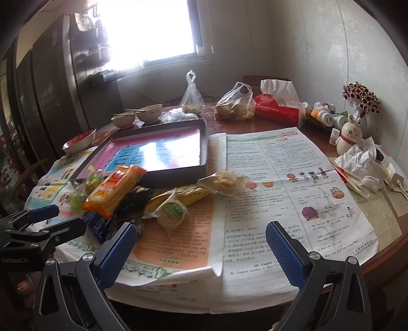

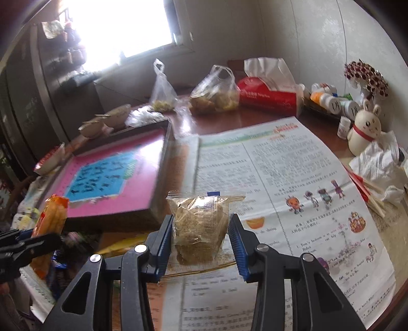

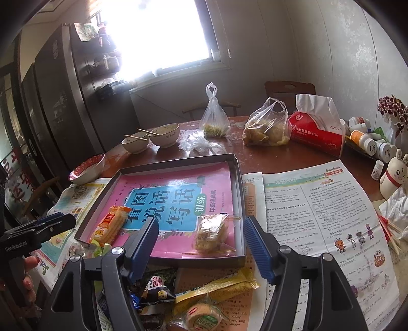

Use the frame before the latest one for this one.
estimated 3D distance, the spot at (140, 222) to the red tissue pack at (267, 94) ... 15.1 in
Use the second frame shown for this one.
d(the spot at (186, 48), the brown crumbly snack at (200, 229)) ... 53.2 in
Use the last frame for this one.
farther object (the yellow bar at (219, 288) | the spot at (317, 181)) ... The spot at (317, 181)
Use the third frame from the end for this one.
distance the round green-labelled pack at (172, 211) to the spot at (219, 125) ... 14.2 in
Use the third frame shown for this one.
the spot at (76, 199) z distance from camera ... 15.0 in
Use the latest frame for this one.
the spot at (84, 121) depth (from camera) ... 28.2 in
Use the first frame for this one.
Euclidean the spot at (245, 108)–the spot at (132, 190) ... 17.1 in
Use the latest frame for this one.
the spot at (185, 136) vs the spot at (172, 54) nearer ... The spot at (185, 136)
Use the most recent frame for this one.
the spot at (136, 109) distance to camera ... 50.3 in
